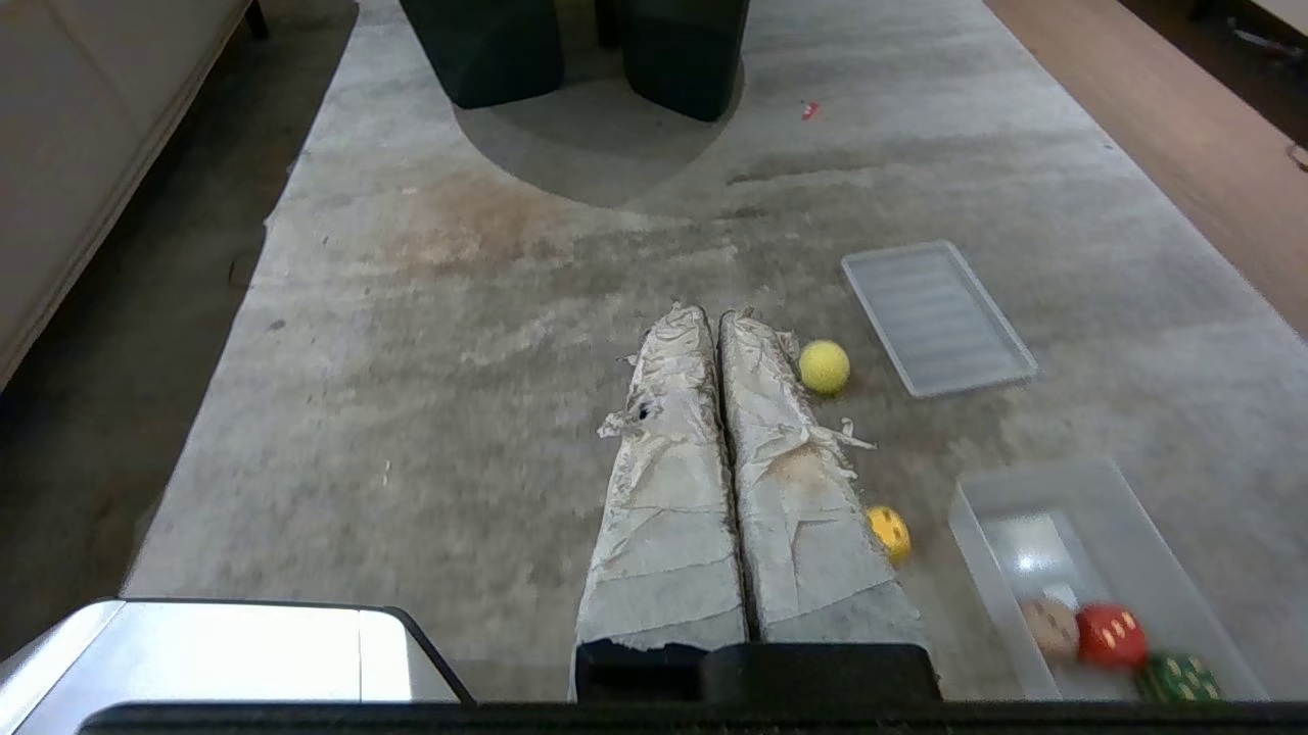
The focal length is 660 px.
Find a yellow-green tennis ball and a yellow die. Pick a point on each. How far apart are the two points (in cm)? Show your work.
Yellow-green tennis ball: at (824, 360), depth ≈ 84.2 cm
Yellow die: at (896, 527), depth ≈ 70.5 cm
Difference in the image plane ≈ 18.6 cm
Depth difference = 84.2 − 70.5 = 13.7 cm
Total distance = √(difference in the image plane² + depth difference²) = √(18.6² + 13.7²) = 23.1 cm
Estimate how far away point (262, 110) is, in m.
1.382
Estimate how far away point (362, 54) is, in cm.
151.4
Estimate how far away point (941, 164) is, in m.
1.172
